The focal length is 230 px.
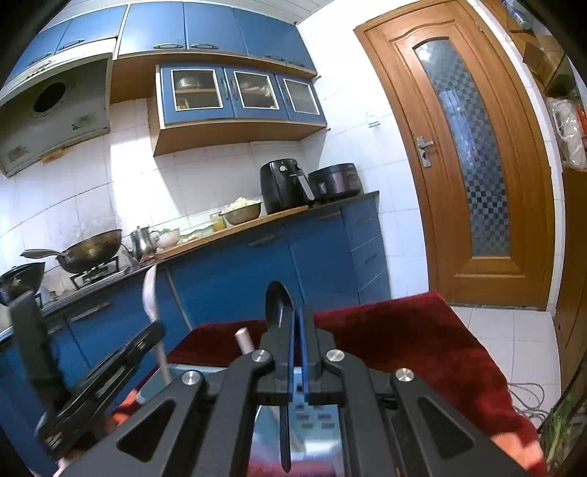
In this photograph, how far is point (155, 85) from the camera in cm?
67.6

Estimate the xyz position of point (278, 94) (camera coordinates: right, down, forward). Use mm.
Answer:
(-94, -961, 1097)

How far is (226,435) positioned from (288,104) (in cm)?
146.2

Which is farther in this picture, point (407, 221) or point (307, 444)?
point (407, 221)

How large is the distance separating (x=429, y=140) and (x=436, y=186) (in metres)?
0.27

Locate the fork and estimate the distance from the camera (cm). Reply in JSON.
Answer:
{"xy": [151, 293], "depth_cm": 19.7}

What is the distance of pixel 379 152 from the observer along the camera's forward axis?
1.22m

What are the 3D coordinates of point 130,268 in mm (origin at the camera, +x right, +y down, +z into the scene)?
(-513, 44, 570)

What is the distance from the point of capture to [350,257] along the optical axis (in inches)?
45.74

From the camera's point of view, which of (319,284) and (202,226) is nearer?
(319,284)

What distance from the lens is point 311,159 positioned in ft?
5.27

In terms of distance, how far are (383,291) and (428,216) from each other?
581 millimetres

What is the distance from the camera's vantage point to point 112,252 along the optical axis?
641 mm

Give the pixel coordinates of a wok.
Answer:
(91, 251)

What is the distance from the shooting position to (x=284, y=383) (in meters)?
0.07

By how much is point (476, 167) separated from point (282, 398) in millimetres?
1331

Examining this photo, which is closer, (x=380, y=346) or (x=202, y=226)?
(x=380, y=346)

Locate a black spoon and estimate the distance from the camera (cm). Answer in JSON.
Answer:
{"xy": [278, 305], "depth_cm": 12.5}

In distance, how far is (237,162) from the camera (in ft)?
4.21

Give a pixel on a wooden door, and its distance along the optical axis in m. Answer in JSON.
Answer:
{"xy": [477, 164], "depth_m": 0.819}

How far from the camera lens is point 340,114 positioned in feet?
4.22
